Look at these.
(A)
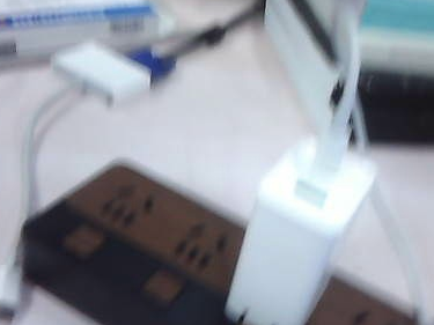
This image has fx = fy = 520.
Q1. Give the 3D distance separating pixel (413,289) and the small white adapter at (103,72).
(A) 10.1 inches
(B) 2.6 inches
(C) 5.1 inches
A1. (A) 10.1 inches

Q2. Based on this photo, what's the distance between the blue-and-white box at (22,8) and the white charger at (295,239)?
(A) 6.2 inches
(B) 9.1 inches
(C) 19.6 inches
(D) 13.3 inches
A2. (D) 13.3 inches

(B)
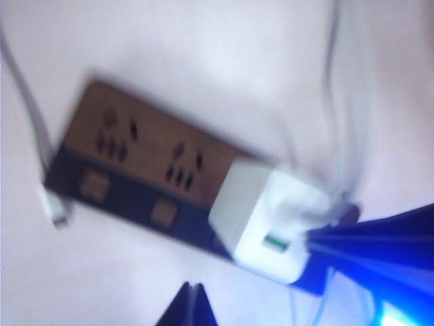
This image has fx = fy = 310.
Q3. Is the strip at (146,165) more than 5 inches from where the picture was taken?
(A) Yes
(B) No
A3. (A) Yes

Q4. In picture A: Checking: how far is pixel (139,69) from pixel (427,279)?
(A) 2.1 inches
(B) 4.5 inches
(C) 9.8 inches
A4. (C) 9.8 inches

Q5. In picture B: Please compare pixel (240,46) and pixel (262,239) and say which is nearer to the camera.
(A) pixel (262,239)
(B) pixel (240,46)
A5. (A) pixel (262,239)

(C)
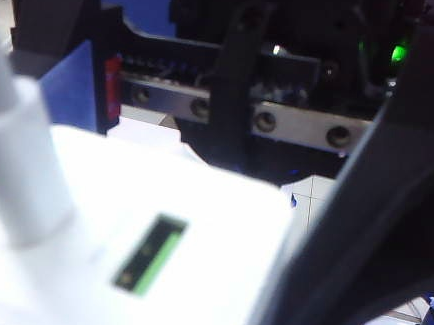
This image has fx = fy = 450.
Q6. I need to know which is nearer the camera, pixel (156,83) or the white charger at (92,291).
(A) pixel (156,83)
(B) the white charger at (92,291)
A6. (B) the white charger at (92,291)

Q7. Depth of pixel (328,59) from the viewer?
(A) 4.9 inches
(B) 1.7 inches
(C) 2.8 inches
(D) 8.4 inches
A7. (A) 4.9 inches

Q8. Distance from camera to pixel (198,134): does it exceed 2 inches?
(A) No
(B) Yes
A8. (B) Yes

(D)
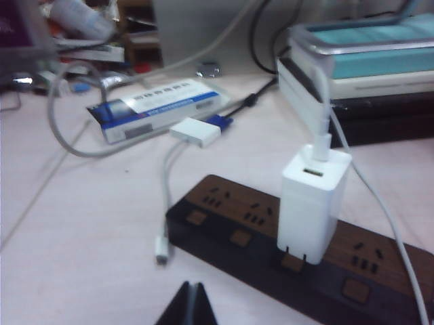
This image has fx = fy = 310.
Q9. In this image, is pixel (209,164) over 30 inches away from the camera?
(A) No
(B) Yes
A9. (A) No

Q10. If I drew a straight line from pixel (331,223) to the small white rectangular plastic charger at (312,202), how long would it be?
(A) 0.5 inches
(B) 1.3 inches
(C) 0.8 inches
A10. (B) 1.3 inches

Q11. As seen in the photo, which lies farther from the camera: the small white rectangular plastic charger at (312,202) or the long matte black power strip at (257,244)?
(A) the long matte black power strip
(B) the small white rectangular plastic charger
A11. (A) the long matte black power strip

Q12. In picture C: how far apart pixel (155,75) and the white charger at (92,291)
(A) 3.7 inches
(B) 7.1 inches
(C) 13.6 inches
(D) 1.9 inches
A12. (A) 3.7 inches

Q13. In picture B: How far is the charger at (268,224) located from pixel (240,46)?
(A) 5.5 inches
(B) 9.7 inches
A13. (A) 5.5 inches

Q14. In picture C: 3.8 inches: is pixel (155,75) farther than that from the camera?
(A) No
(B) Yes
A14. (B) Yes

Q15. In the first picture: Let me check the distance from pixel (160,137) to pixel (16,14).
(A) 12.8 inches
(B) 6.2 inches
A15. (B) 6.2 inches

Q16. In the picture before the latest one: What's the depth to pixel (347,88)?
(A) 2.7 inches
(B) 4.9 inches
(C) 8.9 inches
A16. (B) 4.9 inches

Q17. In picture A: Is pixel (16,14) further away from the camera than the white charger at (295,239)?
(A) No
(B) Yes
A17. (B) Yes

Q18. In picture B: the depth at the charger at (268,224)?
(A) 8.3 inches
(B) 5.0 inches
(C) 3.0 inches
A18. (B) 5.0 inches

